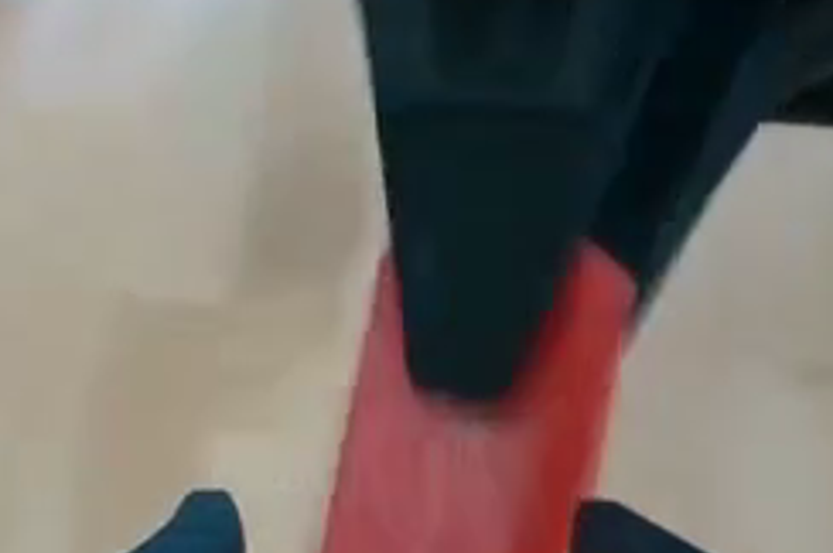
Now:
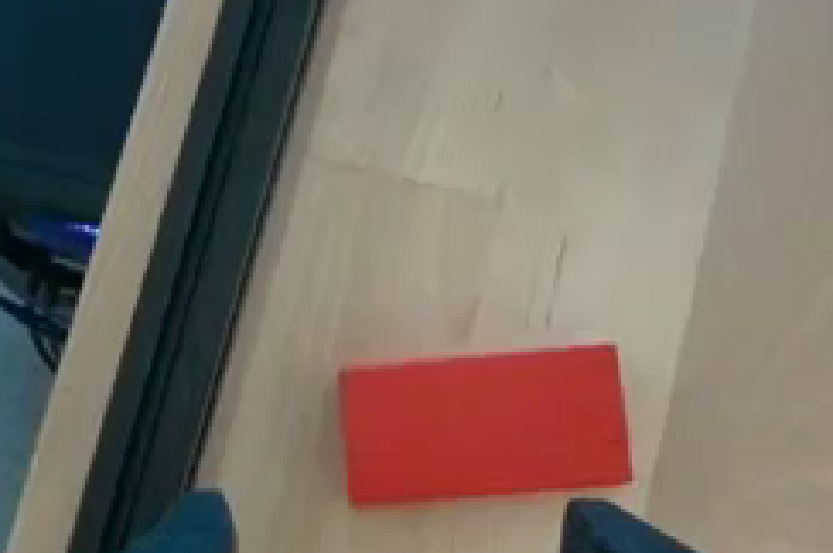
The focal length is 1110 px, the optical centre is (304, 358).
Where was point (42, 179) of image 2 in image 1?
out of view
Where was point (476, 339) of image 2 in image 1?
out of view
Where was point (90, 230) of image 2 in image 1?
out of view
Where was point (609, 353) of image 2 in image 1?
out of view
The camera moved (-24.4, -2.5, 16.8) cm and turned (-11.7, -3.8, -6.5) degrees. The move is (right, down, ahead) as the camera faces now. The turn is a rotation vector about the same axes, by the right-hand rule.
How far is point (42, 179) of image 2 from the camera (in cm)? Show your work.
Same point in image 1: out of view, so can't triangulate
Depth by eye ≈ 62.5 cm
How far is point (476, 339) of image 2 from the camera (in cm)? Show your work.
Same point in image 1: out of view, so can't triangulate
Depth by eye ≈ 25.3 cm
